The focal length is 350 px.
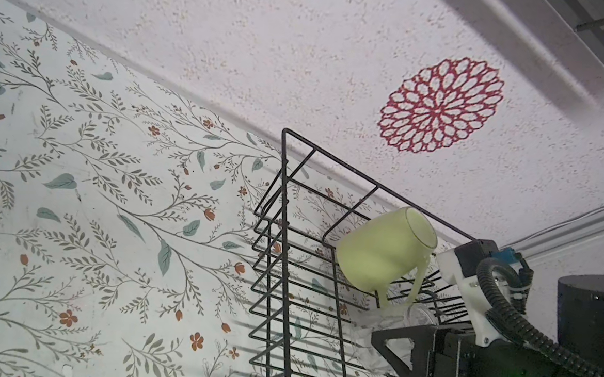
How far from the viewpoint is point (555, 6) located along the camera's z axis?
0.427m

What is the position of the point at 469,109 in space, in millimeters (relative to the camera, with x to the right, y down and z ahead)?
(241, -107, 602)

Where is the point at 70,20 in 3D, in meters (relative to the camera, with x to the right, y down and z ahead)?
(-0.305, -0.209, 0.428)

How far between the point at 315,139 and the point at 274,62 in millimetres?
152

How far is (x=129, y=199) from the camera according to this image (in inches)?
13.80

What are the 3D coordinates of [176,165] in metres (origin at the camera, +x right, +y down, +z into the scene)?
(-0.159, -0.028, 0.417)

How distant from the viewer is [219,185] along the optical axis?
447 mm

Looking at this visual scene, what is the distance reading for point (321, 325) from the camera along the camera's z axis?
44.0cm

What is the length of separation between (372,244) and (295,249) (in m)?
0.100

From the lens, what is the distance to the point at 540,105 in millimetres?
609

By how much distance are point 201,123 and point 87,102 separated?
0.151m

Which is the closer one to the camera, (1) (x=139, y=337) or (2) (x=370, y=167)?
(1) (x=139, y=337)

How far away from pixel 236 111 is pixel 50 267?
1.170 ft

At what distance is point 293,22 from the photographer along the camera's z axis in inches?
18.65

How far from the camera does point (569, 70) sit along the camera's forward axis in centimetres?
57.0

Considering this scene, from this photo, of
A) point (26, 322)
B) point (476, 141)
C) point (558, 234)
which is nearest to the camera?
point (26, 322)

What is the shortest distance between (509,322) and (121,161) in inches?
15.41

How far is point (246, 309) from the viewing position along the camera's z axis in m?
0.379

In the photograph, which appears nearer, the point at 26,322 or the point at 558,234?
the point at 26,322

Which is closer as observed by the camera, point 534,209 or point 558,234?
point 534,209

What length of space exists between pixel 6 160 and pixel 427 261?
1.524 ft

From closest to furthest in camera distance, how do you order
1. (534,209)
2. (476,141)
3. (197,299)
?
(197,299)
(476,141)
(534,209)

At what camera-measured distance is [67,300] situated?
263 mm
